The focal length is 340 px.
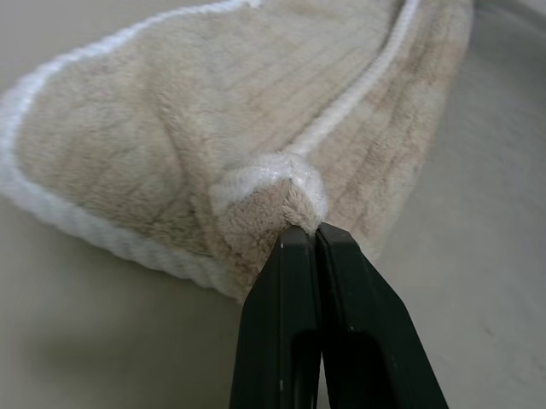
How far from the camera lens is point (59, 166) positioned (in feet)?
0.367

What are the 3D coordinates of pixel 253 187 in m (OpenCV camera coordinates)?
(-0.006, -0.005, 0.097)

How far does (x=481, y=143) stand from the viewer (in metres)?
0.210

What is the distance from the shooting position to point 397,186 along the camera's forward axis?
14.2 cm

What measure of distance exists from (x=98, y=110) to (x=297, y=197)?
87mm

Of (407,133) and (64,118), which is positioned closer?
(64,118)

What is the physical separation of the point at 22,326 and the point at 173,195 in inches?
2.27

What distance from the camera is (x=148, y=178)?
0.376 ft

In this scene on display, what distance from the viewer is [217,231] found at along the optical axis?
0.103m

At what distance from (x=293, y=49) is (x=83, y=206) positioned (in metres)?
0.144

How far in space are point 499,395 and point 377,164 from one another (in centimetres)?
9.8

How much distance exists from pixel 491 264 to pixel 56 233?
7.05 inches

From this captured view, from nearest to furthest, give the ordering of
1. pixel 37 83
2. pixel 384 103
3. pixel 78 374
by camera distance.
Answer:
pixel 78 374 → pixel 37 83 → pixel 384 103

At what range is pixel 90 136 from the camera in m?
0.119

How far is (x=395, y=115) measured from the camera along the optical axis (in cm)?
16.5

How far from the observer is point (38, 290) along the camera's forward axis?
101 mm

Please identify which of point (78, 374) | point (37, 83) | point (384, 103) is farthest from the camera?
point (384, 103)

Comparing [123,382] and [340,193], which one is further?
[340,193]

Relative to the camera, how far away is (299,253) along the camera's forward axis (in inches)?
2.88

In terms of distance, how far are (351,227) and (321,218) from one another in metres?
0.033

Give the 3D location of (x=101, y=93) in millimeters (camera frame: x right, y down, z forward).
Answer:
(-68, -45, 131)

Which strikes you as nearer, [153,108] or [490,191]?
[153,108]

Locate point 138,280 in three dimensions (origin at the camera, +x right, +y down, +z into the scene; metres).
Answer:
(-0.043, 0.024, 0.106)
